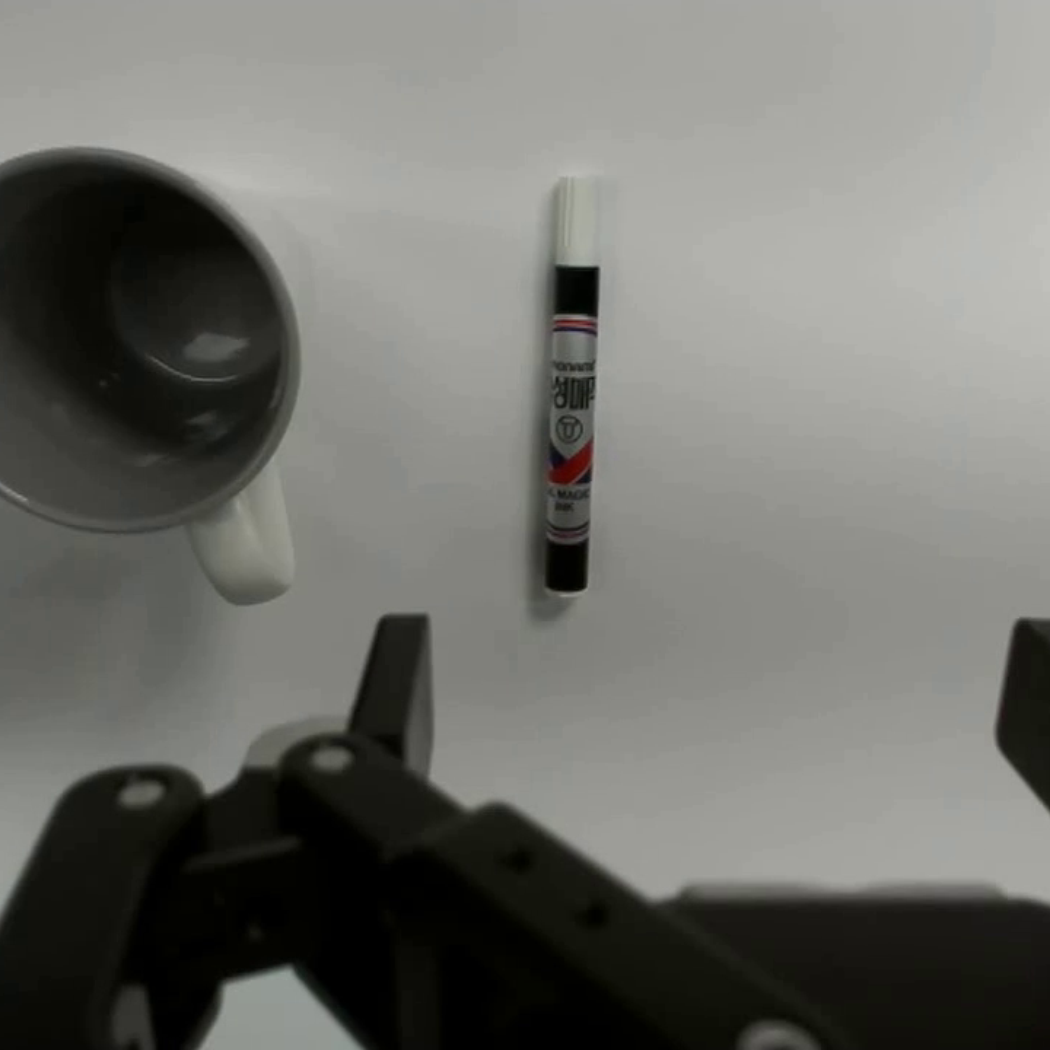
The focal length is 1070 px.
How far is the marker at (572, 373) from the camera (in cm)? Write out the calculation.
Physical size ≈ 14.3 cm
Edge pixels: (565, 594), (579, 177)
Apparent size = √((579 - 565)² + (594 - 177)²) = 417 px
Depth = focal length · physical size / apparent size = 1070 · 14.3 / 417 = 36.7 cm
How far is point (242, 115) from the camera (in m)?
0.342
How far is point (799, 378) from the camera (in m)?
0.386
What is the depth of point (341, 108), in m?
0.344
